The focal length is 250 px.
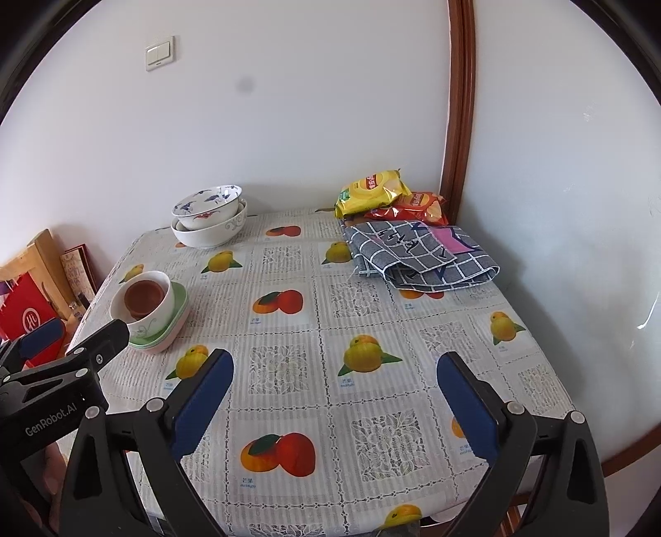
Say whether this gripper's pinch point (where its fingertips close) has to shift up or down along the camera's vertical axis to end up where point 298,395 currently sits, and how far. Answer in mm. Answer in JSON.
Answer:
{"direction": "down", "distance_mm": 104}

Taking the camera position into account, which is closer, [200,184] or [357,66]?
[357,66]

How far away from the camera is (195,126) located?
503 mm

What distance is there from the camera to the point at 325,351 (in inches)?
13.47

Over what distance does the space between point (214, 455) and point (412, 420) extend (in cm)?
23.7

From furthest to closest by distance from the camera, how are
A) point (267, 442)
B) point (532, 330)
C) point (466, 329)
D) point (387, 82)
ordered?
1. point (387, 82)
2. point (532, 330)
3. point (466, 329)
4. point (267, 442)

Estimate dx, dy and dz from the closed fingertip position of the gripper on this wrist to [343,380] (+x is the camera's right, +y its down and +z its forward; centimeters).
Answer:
(0.8, 8.9, 17.7)

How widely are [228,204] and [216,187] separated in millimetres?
154

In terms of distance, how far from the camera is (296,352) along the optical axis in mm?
341

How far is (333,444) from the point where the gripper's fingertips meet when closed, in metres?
0.183

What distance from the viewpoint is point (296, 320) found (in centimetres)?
38.5

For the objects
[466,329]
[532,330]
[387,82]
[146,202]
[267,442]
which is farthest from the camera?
[146,202]

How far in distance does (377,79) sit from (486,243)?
539mm

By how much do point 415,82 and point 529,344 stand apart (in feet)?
2.256

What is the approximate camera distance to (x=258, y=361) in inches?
12.83

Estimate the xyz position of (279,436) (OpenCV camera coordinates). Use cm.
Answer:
(-6.4, 17.6, 24.8)

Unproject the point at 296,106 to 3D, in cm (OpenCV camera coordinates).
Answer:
(-9.9, -44.6, 53.3)

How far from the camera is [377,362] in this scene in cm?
32.7

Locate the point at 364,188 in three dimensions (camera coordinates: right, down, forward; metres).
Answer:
(0.070, -0.226, 0.587)

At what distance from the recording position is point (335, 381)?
305 mm

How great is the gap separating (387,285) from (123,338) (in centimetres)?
39.3

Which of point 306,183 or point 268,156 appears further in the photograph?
point 306,183

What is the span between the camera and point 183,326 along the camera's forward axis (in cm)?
36.8

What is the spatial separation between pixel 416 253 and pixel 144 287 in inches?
19.66

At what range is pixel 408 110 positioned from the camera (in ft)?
1.876

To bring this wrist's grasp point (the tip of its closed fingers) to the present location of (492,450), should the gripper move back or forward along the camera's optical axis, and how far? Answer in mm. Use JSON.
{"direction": "back", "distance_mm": 74}
